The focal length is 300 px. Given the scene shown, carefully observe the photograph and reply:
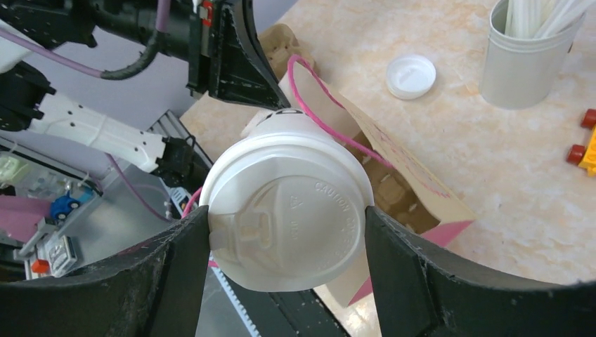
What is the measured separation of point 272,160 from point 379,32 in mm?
679

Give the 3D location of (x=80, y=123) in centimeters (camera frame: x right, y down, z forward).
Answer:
(-35.6, -7.8, 49.2)

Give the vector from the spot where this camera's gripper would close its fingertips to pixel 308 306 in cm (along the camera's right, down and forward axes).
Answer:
(2.1, 20.7, 35.8)

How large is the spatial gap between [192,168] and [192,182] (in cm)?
3.1

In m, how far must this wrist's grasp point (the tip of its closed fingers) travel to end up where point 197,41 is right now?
0.20

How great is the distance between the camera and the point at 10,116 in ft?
1.42

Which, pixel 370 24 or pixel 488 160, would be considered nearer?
pixel 488 160

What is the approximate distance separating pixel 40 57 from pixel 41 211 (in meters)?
0.43

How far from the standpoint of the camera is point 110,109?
0.80 m

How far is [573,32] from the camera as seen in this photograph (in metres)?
0.39

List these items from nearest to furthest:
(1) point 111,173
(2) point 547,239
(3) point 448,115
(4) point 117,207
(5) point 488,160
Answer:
(2) point 547,239 → (5) point 488,160 → (3) point 448,115 → (4) point 117,207 → (1) point 111,173

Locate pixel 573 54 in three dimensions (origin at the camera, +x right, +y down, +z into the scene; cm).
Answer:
(46.5, -19.6, 50.7)

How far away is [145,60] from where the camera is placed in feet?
0.93

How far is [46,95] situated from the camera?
469 mm

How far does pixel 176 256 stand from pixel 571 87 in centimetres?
64.1

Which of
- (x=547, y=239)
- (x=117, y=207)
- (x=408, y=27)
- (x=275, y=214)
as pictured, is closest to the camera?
(x=275, y=214)

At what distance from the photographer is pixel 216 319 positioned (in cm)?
55.9

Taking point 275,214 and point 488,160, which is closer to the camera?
point 275,214

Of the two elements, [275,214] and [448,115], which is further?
[448,115]

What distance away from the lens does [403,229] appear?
0.11 metres

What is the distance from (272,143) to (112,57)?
78.5 cm

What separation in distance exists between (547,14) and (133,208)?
34.85 inches

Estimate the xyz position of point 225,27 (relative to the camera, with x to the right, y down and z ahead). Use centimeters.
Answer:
(-6.5, -12.9, 27.2)

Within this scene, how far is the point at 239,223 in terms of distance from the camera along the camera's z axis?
0.452ft

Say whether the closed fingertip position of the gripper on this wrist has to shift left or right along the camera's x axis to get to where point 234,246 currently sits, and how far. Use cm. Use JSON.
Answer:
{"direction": "left", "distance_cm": 2.6}

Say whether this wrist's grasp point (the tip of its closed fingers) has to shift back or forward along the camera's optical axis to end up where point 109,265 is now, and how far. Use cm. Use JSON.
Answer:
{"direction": "back", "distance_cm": 7.0}

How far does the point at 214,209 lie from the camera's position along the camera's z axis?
0.445 feet
